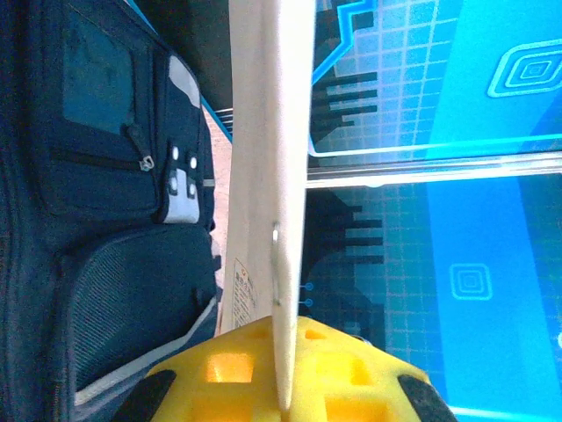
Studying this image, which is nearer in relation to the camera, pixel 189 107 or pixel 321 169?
pixel 189 107

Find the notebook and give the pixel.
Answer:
[269,177]

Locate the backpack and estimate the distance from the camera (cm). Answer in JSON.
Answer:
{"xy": [105, 220], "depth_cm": 25.9}

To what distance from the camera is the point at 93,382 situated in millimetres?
237

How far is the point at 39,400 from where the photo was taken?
0.693 ft

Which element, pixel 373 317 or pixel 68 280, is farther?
pixel 373 317

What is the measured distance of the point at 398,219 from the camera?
80.3cm

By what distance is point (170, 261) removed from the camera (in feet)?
1.121

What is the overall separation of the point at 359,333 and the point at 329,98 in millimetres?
491

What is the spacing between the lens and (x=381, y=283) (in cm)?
76.3

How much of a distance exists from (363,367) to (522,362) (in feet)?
2.478

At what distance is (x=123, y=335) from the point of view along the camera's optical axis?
0.870 feet

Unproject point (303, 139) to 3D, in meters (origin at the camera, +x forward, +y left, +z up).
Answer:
(0.063, -0.004, 0.013)

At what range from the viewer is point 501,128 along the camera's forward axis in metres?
0.664

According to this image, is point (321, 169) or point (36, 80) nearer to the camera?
point (36, 80)

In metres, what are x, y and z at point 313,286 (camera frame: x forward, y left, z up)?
(0.799, -0.077, -0.176)

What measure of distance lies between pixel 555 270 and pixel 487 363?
0.228 meters

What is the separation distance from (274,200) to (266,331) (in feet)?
0.113

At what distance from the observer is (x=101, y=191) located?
0.840ft
